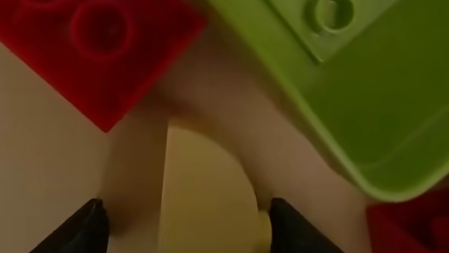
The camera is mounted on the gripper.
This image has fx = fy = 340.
1. If the arm carries something sideways from the pale yellow block located at (210, 222) to the green hollow block located at (380, 86), which direction does it move across the picture, left or right?
right
2. If this photo were mirrored by mistake, on which side of the green hollow block located at (380, 86) would the pale yellow block located at (210, 222) appear, right or left?
right
3. Turn the image upside down: which of the green hollow block located at (380, 86) or the pale yellow block located at (210, 222) would now appear lower?
the green hollow block
